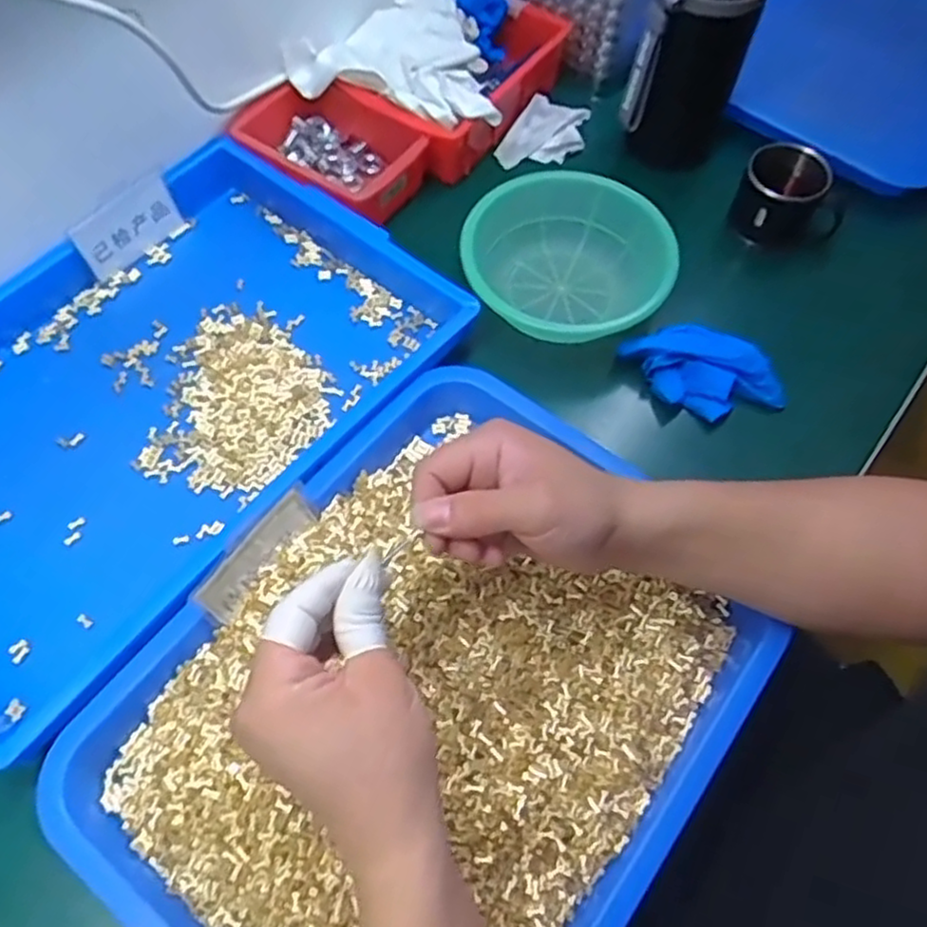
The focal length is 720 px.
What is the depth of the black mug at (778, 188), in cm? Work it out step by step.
Endpoints: (727, 214), (843, 214)
True size: about 9.8 cm
Size in the image = 843 - 727 = 116 px
Depth = focal length * true size / size in the image = 720 * 9.8 / 116 = 60.8 cm
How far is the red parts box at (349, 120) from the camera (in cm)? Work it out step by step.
Endpoints: (252, 102), (416, 193)
True size: about 16.4 cm
Size in the image = sqrt((416 - 252)^2 + (193 - 102)^2) = 188 px
Depth = focal length * true size / size in the image = 720 * 16.4 / 188 = 62.8 cm
